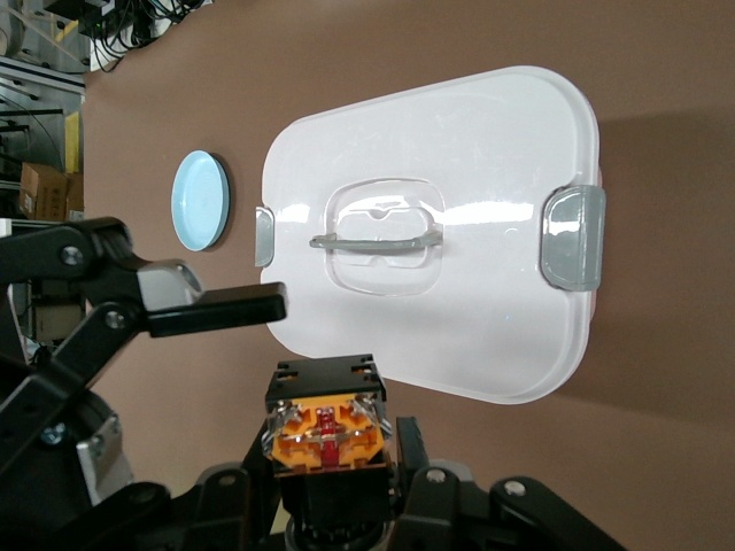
How far is it from the spot at (x=222, y=447) over to the spot at (x=528, y=146), in cm?
roughly 76.5 cm
How far is it from the spot at (x=255, y=339) over to the spot at (x=272, y=513), in cm?
roughly 63.6 cm
How far is it from the spot at (x=395, y=284) over to the spot at (x=641, y=260), in cm?
roughly 21.9 cm
checking depth order, the spot at (x=272, y=513) or the spot at (x=410, y=67) nearer the camera?
The spot at (x=272, y=513) is the nearer one.
